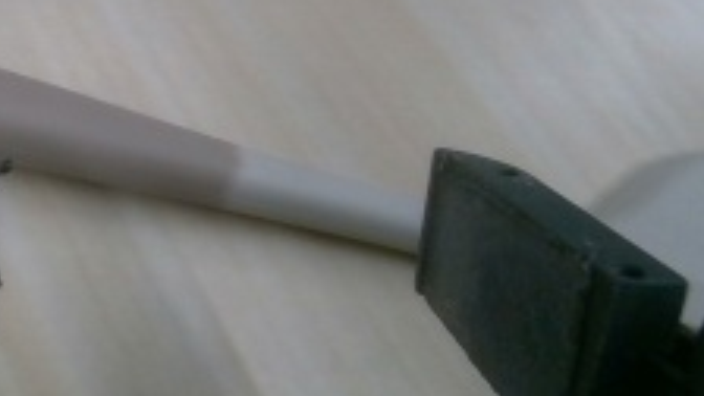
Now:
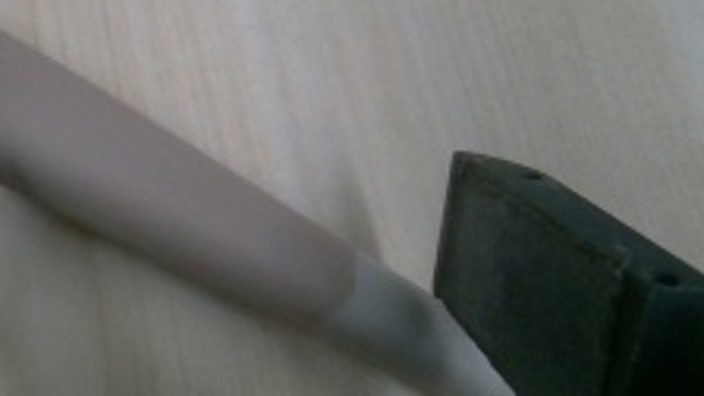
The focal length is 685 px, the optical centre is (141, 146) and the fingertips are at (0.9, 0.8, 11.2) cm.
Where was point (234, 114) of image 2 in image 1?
[130, 89]
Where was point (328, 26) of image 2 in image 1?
[178, 23]
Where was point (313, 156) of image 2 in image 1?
[191, 105]
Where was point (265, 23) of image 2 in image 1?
[134, 28]
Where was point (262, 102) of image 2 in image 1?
[149, 78]
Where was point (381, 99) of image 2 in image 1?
[227, 61]
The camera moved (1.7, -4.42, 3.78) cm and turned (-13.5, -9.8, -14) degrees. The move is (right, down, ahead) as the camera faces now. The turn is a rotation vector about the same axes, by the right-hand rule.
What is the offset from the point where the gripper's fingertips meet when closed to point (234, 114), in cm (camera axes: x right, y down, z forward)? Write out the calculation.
In image 1: (130, 89)
Lens distortion: small
With the camera's turn undone = (130, 89) rotated by (13.5, 9.8, 14) degrees = (286, -67)
Disparity in y = -67 − 114 = -181 px
Pixels from centre = -67 − 146 = -213 px
Depth = (focal length × move down − pixels from centre × move ahead) / disparity = (685 × (-4.42) − (-213) × 3.78) / (-181) = (-3027.7 − (-805.14)) / (-181) = -2222.56 / (-181) = 12.3 cm
Right of the camera = (x − centre x) × depth / focal length = (234 − 141) × 12.3 / 685 = 1.7 cm
Down from the camera = (y − centre y) × depth / focal length = (114 − 146) × 12.3 / 685 = -0.6 cm
Offset = (right, down, depth) − fingertips = (1.7, -0.6, 12.3) − (0.9, 0.8, 11.2) = (0.8, -1.4, 1.1) cm
Between the fingers? maybe
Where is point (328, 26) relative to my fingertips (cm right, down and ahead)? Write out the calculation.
In image 1: (178, 23)
Lens distortion: small
With the camera's turn undone = (178, 23) rotated by (13.5, 9.8, 14) degrees = (358, -130)
Disparity in y = -130 − 26 = -156 px
Pixels from centre = -130 − 146 = -276 px
Depth = (focal length × move down − pixels from centre × move ahead) / disparity = (685 × (-4.42) − (-276) × 3.78) / (-156) = (-3027.7 − (-1043.28)) / (-156) = -1984.42 / (-156) = 12.7 cm
Right of the camera = (x − centre x) × depth / focal length = (328 − 141) × 12.7 / 685 = 3.5 cm
Down from the camera = (y − centre y) × depth / focal length = (26 − 146) × 12.7 / 685 = -2.2 cm
Offset = (right, down, depth) − fingertips = (3.5, -2.2, 12.7) − (0.9, 0.8, 11.2) = (2.6, -3.0, 1.5) cm
Between the fingers? no
